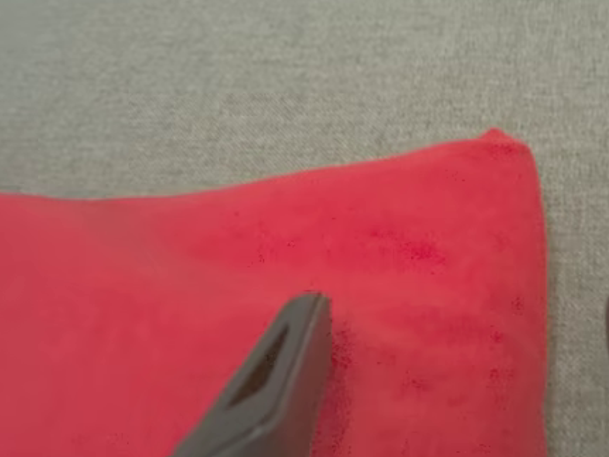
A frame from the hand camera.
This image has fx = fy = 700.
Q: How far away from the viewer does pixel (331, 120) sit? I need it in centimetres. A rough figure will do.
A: 20 cm
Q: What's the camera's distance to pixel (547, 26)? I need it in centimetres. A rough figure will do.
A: 20 cm
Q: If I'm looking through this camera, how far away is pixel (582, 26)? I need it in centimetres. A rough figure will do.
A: 19 cm
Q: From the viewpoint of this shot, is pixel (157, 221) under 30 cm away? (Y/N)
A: Y
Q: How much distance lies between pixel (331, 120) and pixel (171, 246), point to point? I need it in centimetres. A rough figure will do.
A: 6 cm
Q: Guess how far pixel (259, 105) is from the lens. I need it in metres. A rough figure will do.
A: 0.22 m
